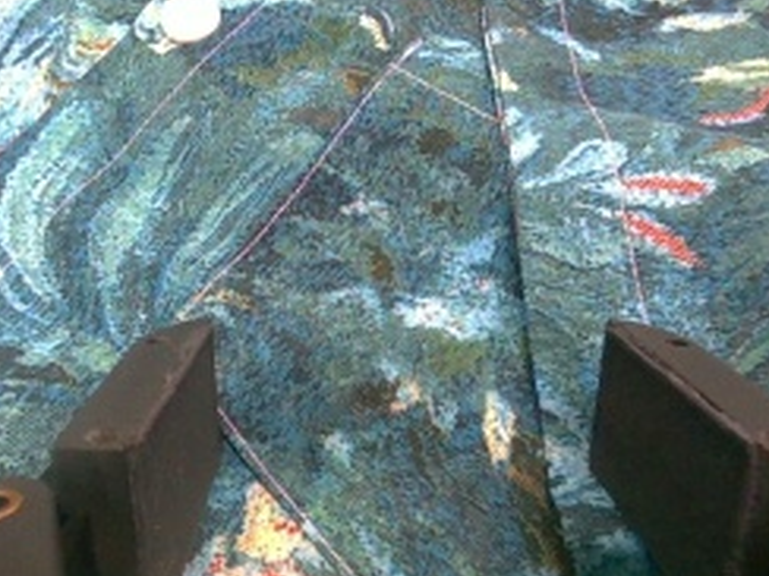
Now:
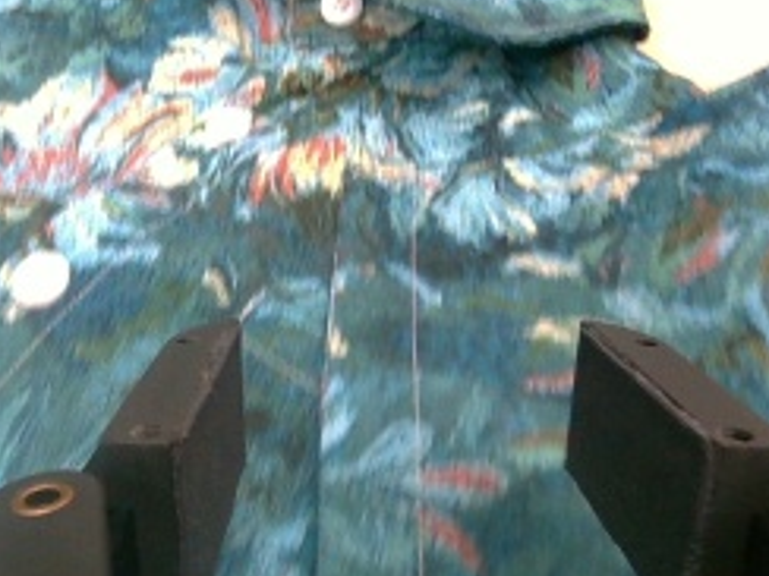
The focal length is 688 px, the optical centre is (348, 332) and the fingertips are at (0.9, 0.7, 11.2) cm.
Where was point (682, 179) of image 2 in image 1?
out of view
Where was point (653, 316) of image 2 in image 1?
out of view
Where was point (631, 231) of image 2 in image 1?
out of view
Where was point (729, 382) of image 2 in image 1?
out of view
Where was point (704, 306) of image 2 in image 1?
out of view
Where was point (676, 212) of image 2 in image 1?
out of view
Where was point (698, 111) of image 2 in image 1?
out of view
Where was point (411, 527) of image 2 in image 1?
[617, 225]
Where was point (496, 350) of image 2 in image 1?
[664, 96]
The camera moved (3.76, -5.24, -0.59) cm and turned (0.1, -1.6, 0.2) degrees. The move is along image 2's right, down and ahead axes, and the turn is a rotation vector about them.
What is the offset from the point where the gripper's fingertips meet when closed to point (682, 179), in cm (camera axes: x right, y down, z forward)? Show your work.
Match in image 1: out of view, so can't triangulate
Depth by eye ≈ 14.1 cm
Right of the camera = (x − centre x) × depth / focal length = (682 − 348) × 14.1 / 688 = 6.8 cm
Down from the camera = (y − centre y) × depth / focal length = (179 − 332) × 14.1 / 688 = -3.1 cm
Offset = (right, down, depth) − fingertips = (6.8, -3.1, 14.1) − (0.9, 0.7, 11.2) = (5.9, -3.8, 2.9) cm
Would closing now pinch that exact spot? no
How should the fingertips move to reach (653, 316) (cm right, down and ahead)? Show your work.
Match in image 1: out of view, so can't triangulate
Depth by eye ≈ 13.1 cm
Right of the camera = (x − centre x) × depth / focal length = (653 − 348) × 13.1 / 688 = 5.8 cm
Down from the camera = (y − centre y) × depth / focal length = (316 − 332) × 13.1 / 688 = -0.3 cm
Offset = (right, down, depth) − fingertips = (5.8, -0.3, 13.1) − (0.9, 0.7, 11.2) = (4.9, -1.0, 1.9) cm
Would closing now pinch that exact spot? no
